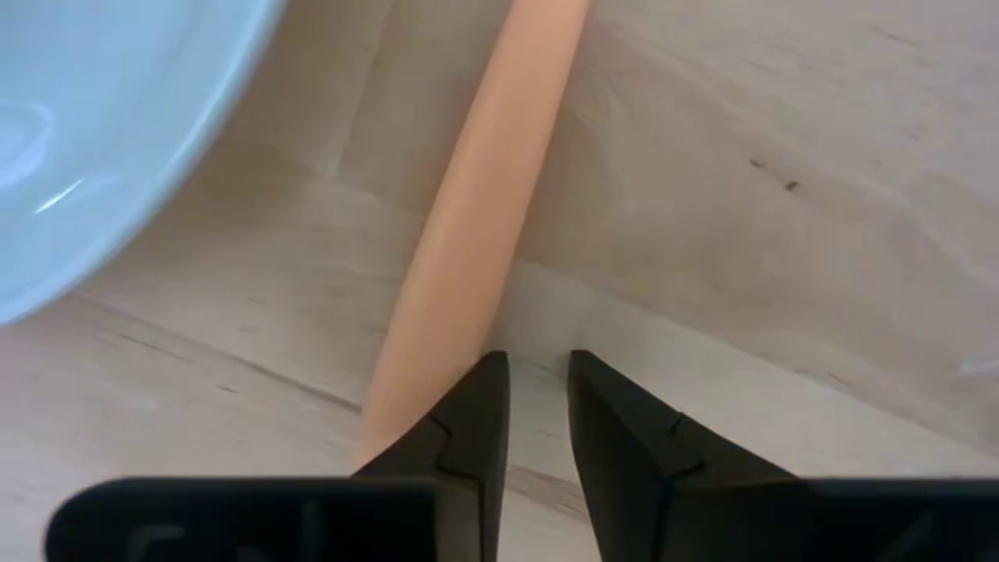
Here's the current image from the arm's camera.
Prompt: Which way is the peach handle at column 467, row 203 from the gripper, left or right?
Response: left

